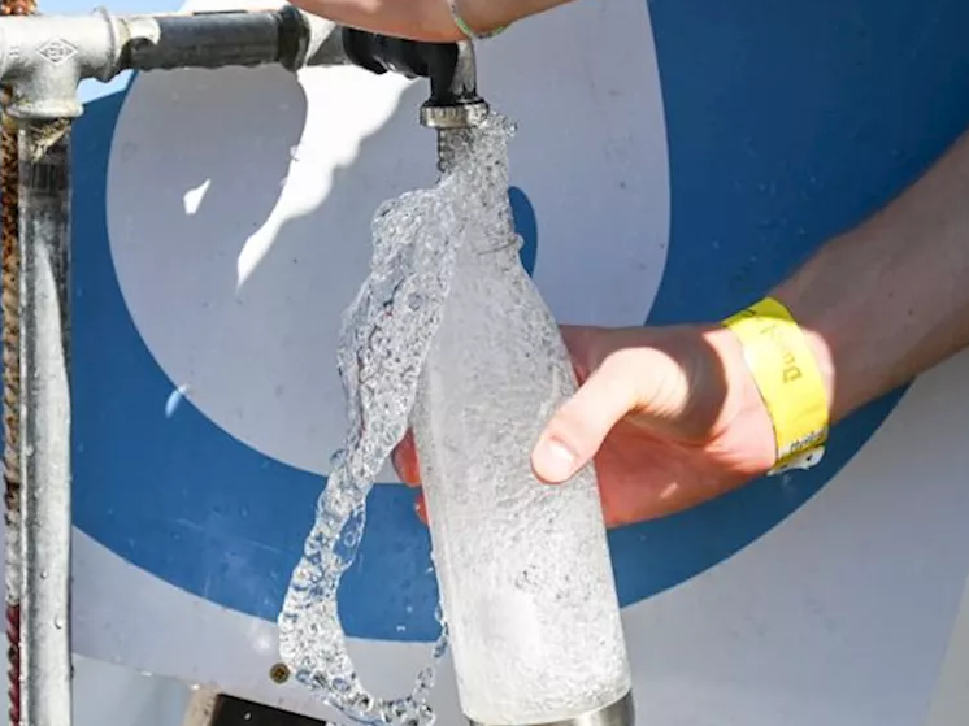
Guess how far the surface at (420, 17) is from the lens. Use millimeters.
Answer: 1155 mm.
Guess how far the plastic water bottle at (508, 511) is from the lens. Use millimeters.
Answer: 1195 mm.
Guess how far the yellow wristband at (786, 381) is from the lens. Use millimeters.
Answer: 1236 mm.
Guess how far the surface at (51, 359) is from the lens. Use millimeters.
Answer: 1244 mm.
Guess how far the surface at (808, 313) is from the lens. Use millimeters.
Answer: 1256 mm.
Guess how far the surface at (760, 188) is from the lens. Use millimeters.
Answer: 1310 mm.
